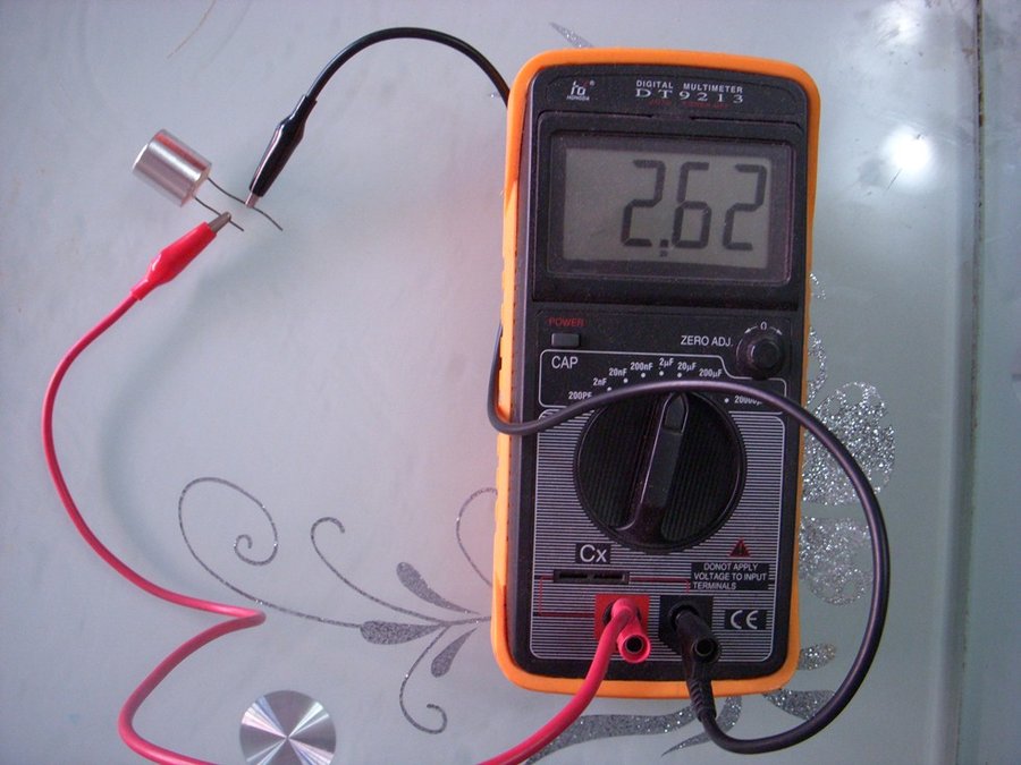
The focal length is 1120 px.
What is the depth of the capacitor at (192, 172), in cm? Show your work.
Edges: (150, 138), (281, 231)
Real size: about 5.0 cm
Apparent size = sqrt((281 - 150)^2 + (231 - 138)^2) = 161 px
Distance from the camera = focal length * real size / apparent size = 1120 * 5.0 / 161 = 34.8 cm
